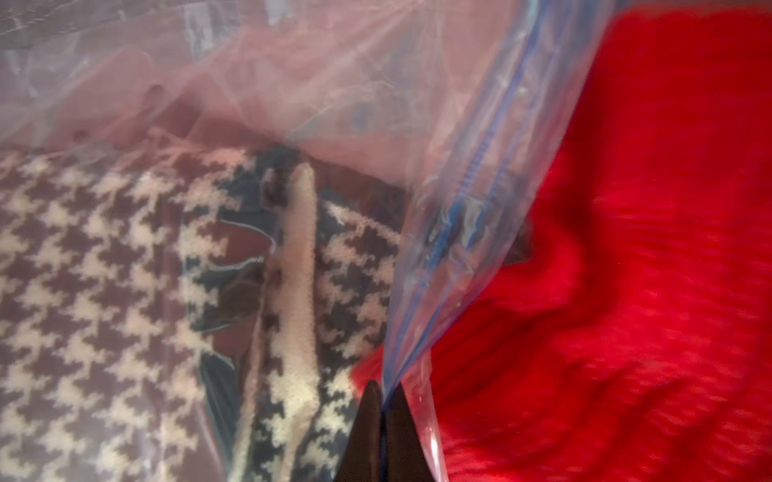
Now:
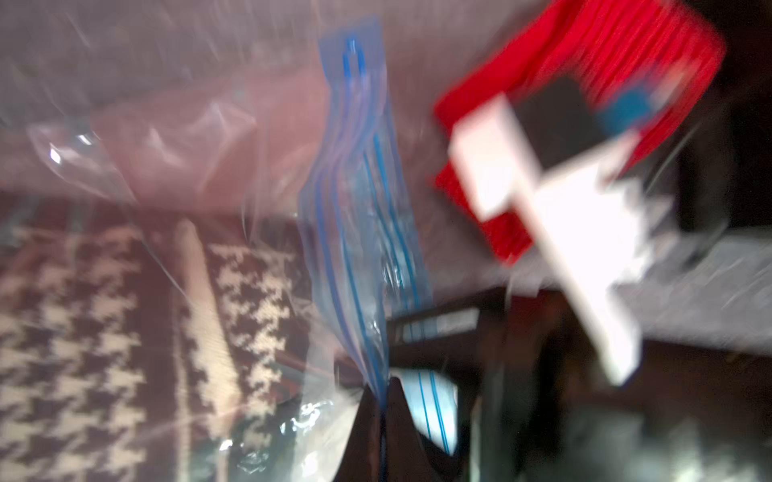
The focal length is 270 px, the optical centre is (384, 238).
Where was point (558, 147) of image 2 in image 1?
moved
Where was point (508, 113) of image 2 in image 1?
moved
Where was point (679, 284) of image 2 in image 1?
out of view
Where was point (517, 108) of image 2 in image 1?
moved
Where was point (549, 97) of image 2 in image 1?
moved
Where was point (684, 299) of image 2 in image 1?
out of view
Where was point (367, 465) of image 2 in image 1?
on the gripper
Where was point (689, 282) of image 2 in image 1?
out of view
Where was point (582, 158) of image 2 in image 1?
moved
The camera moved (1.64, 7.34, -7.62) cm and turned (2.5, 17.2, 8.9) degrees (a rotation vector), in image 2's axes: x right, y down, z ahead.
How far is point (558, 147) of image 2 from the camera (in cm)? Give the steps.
Match in image 1: it moved, so can't triangulate
Depth by eye ≈ 9.3 cm
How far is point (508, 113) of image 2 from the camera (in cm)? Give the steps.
Match in image 1: it moved, so can't triangulate
Depth by eye ≈ 9.8 cm
